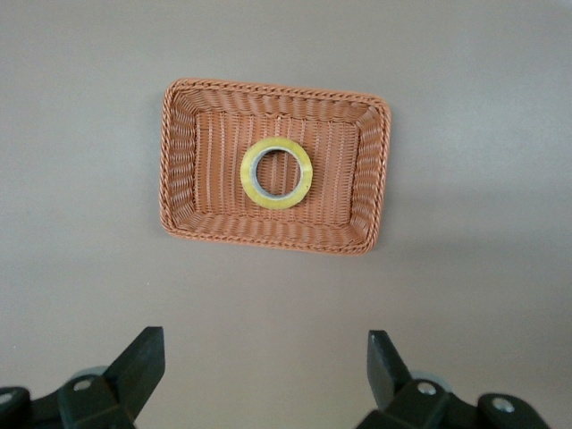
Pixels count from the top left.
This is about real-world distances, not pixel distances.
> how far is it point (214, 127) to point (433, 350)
~55.7 cm.
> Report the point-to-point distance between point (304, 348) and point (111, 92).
~56.1 cm.
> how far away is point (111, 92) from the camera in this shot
~58.1 cm.
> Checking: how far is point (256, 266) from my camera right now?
~61.8 cm.
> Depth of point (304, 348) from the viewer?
~63.7 cm.
